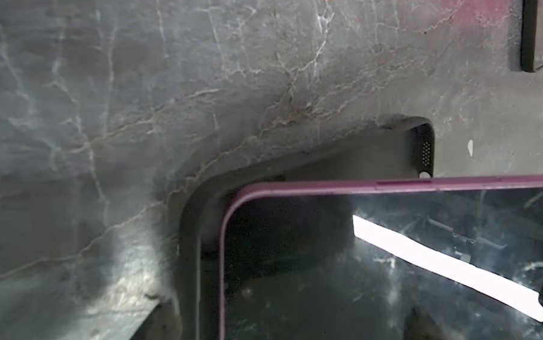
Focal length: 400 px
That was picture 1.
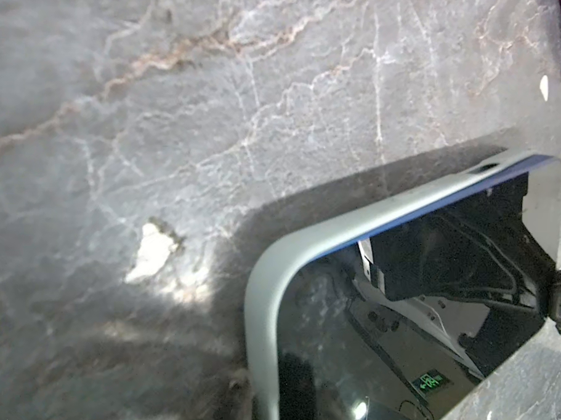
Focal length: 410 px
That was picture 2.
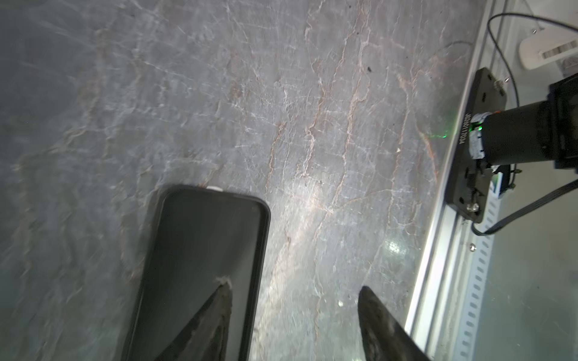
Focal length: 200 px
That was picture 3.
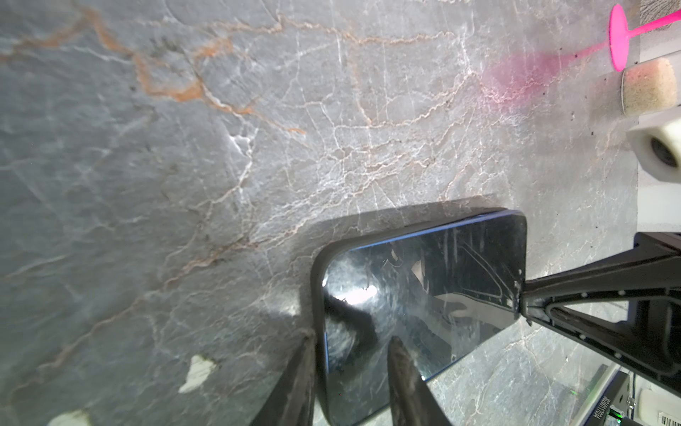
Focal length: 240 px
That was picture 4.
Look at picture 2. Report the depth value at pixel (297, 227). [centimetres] 10.3
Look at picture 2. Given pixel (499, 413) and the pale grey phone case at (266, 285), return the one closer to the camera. pale grey phone case at (266, 285)
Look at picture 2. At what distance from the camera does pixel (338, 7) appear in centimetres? 9.8
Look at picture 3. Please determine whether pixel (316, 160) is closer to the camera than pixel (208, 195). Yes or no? No
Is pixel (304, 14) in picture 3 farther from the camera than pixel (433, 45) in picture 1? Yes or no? No
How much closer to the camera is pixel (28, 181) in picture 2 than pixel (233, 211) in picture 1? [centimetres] 5.3
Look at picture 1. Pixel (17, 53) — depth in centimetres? 8.7
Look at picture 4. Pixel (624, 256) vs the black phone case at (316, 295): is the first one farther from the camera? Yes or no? Yes
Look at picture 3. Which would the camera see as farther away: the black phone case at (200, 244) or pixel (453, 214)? pixel (453, 214)
